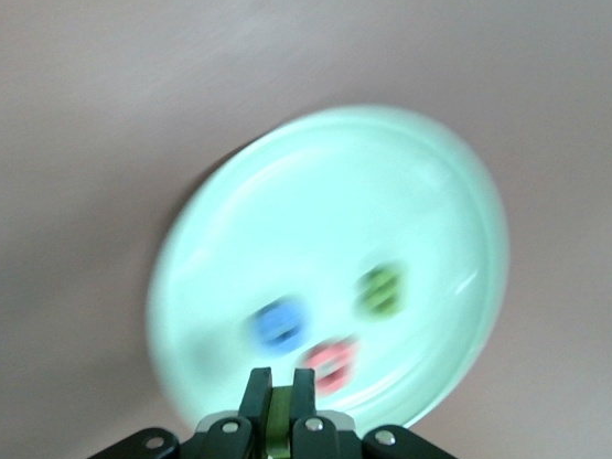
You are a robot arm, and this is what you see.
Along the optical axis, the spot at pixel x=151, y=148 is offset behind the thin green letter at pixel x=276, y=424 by 7.4 cm.
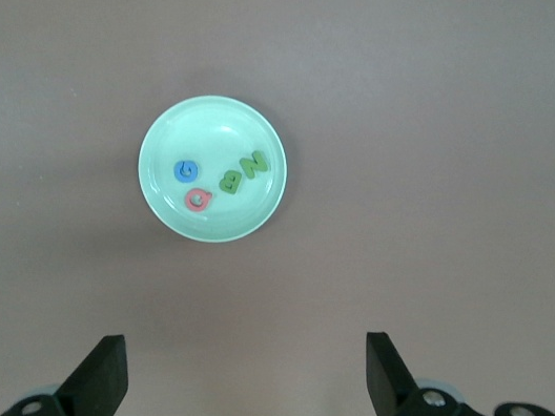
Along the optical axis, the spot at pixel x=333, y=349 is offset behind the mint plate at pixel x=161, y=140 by 9.7 cm.
